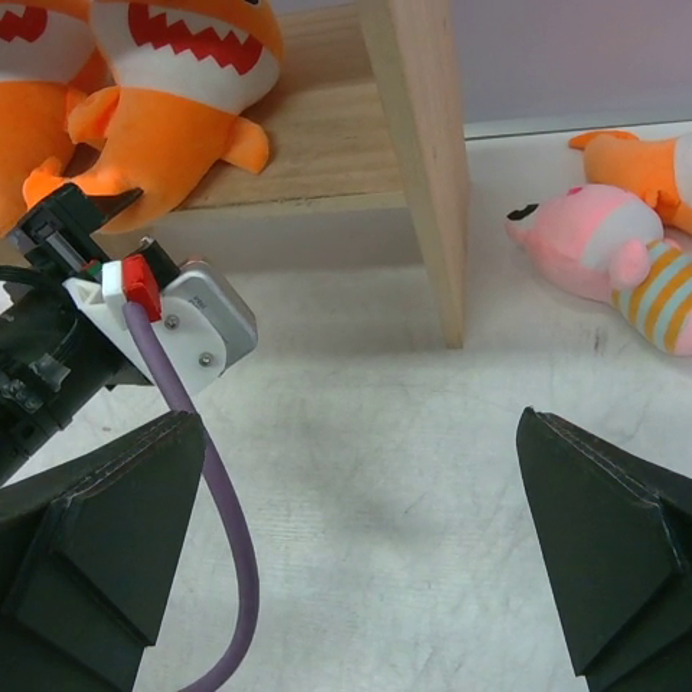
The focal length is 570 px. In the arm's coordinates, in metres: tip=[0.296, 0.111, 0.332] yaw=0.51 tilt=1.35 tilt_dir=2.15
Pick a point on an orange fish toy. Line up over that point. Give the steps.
Orange fish toy: at (22, 61)
Where the gripper would land: (474, 558)
Error right in the picture: about -0.251 m
Error up in the picture: about 0.295 m
Picture right, in the arm's axes = (cos(yaw), sin(yaw)) = (cos(0.51), sin(0.51)) = (0.873, 0.488)
Picture up, in the arm's axes = (-sin(yaw), cos(yaw)) = (-0.488, 0.873)
Move = error right * picture right + error up * picture up = -0.251 * (0.873, 0.488) + 0.295 * (-0.488, 0.873) = (-0.363, 0.135) m
New position = tip + move = (0.296, 0.111) + (-0.363, 0.135) = (-0.067, 0.246) m
Distance to move = sqrt((-0.363)^2 + 0.135^2) = 0.387 m
Lined up before the move (within 0.02 m)? 0.387 >= 0.02, so no
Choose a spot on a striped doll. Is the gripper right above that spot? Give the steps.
Striped doll: at (596, 241)
Where the gripper would land: (474, 558)
Error right in the picture: about 0.121 m
Error up in the picture: about 0.221 m
Picture right, in the arm's axes = (cos(yaw), sin(yaw)) = (cos(0.51), sin(0.51)) = (0.873, 0.488)
Picture up, in the arm's axes = (-sin(yaw), cos(yaw)) = (-0.488, 0.873)
Move = error right * picture right + error up * picture up = 0.121 * (0.873, 0.488) + 0.221 * (-0.488, 0.873) = (-0.002, 0.252) m
New position = tip + move = (0.296, 0.111) + (-0.002, 0.252) = (0.294, 0.363) m
Distance to move = sqrt((-0.002)^2 + 0.252^2) = 0.252 m
Lined up (within 0.02 m)? 0.252 >= 0.02, so no
